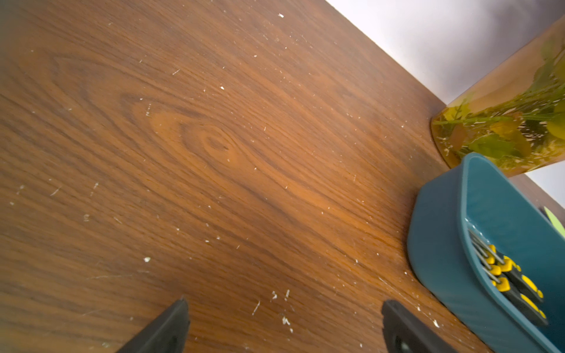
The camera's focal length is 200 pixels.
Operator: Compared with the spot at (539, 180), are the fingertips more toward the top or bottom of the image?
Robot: bottom
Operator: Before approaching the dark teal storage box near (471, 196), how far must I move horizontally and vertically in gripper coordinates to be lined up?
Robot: right by 24.6 centimetres / down by 3.4 centimetres
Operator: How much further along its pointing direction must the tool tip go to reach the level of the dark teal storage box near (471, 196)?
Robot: around 16.4 centimetres
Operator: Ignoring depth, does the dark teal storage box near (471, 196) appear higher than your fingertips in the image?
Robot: yes
